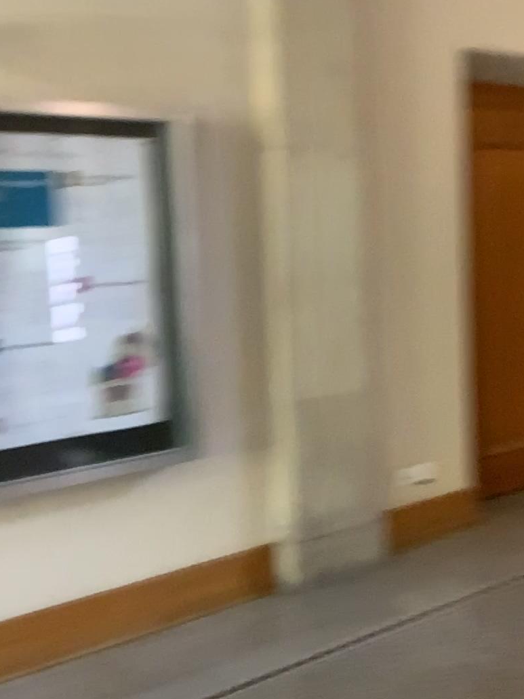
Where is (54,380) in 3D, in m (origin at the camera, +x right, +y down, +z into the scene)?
(-0.82, 0.12, 4.41)

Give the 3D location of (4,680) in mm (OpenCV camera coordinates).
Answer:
(-989, 1273, 4303)

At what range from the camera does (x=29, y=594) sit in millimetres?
4442

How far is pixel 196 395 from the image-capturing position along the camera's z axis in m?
4.95

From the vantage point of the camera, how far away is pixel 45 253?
4354 millimetres

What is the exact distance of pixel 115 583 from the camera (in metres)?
4.71

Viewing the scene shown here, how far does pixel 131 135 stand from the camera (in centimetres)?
465

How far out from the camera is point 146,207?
4.71 meters

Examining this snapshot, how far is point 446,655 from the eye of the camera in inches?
167

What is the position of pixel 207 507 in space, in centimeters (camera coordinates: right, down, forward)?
(-25, 72, 503)

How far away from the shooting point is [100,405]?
4558 millimetres

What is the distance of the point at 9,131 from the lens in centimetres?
426
